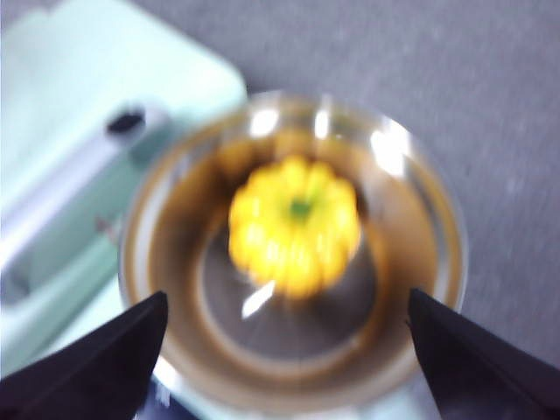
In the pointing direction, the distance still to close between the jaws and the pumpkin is 10 cm.
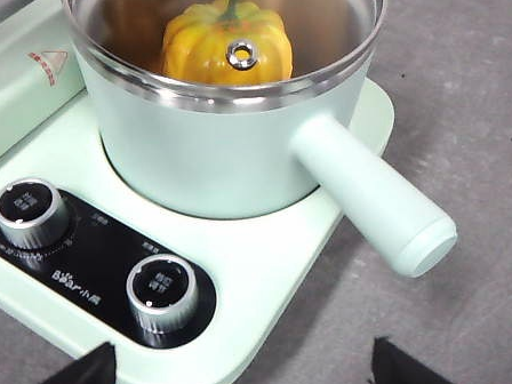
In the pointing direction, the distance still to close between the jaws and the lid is 23 cm.
